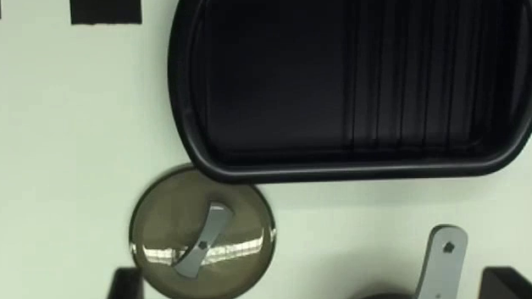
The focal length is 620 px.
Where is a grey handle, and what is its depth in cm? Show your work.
Location: (216, 220)
Opposite edges: (182, 275), (224, 204)
Size in pixels = √((224 - 182)² + (275 - 204)²) = 82 px
Physical size ≈ 6.6 cm
Depth = focal length × physical size / size in pixels = 620 × 6.6 / 82 = 49.9 cm
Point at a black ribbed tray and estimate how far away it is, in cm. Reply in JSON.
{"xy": [363, 57], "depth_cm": 43.5}
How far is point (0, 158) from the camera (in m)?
0.465
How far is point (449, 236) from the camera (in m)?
0.405
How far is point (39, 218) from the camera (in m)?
0.478
